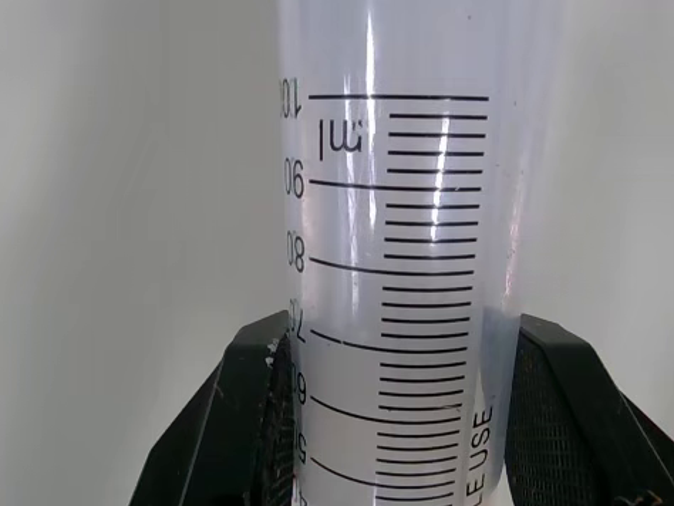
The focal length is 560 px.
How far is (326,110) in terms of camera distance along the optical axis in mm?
75

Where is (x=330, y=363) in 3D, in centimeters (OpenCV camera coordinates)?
(-0.1, 1.6, 8.0)

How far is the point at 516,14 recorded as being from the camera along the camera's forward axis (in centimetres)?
7.3

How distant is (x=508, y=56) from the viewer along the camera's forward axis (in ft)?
0.240

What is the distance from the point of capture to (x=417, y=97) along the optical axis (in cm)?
7.1

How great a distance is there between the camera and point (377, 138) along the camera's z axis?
7.3 centimetres

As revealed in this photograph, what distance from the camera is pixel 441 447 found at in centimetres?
8.0

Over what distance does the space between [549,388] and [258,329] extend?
43 mm

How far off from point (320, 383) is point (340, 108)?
1.53 inches

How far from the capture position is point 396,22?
71 mm

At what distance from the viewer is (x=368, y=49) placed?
0.072 metres

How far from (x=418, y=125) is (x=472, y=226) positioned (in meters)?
0.015

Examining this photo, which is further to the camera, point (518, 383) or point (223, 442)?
point (518, 383)

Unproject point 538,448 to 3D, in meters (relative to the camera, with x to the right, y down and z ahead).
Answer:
(0.028, 0.027, 0.076)

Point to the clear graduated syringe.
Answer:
(398, 225)

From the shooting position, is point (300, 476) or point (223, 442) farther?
point (300, 476)
